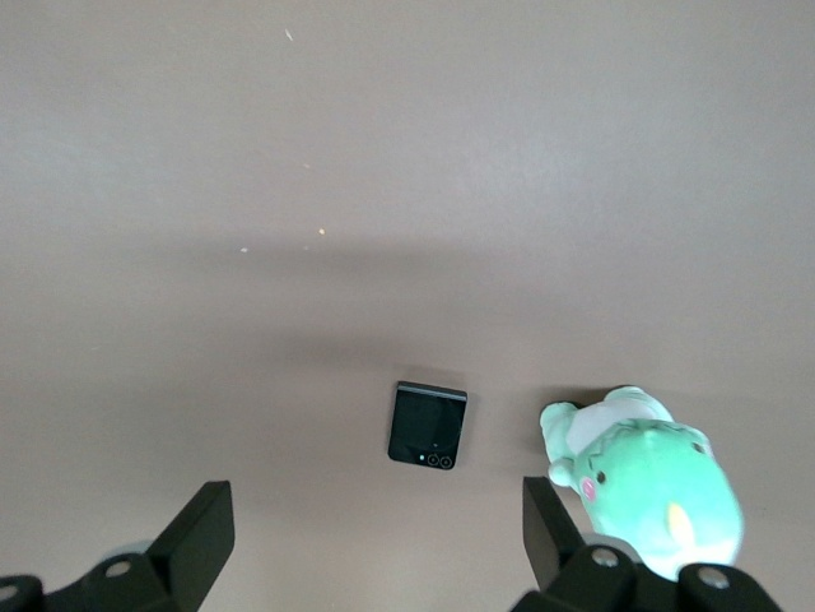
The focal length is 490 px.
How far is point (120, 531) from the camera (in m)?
0.58
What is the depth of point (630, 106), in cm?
42.7
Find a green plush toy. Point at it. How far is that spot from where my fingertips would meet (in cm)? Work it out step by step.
Where the fingertips would meet: at (378, 487), depth ≈ 16.4 cm
Green plush toy: at (650, 481), depth ≈ 31.7 cm
Ahead = object depth − fingertip depth = 31.7 − 16.4 = 15.3 cm
Right of the fingertips ≈ 16.6 cm
Down from the fingertips ≈ 5.2 cm
Total distance = √(ahead² + right² + down²) = √(15.3² + 16.6² + 5.2²) = 23.2 cm
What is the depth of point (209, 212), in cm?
48.6
